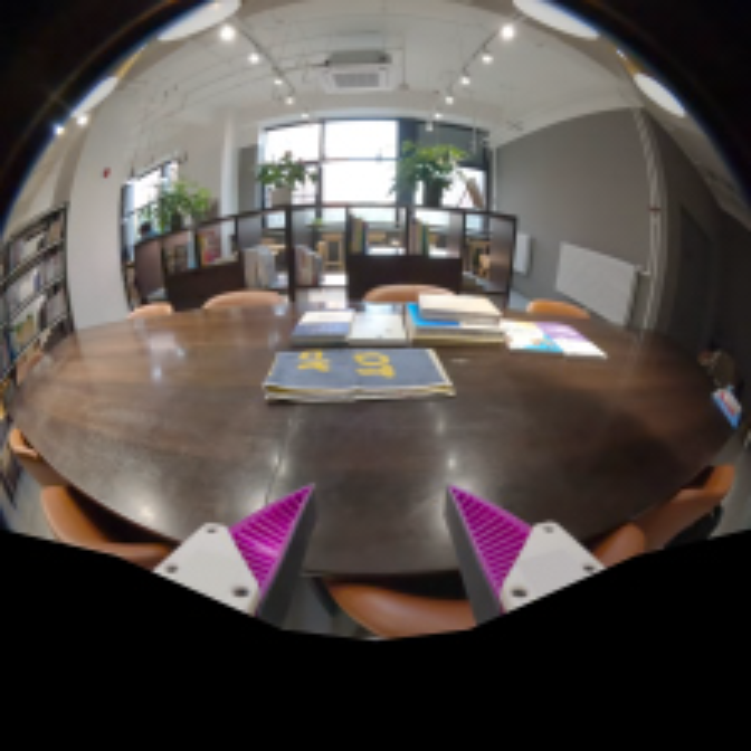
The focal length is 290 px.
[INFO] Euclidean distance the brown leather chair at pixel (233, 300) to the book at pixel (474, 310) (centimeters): 96.9
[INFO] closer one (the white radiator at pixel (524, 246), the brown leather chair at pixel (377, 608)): brown leather chair
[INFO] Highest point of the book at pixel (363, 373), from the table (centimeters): 2.1
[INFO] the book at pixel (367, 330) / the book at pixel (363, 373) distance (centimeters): 23.2
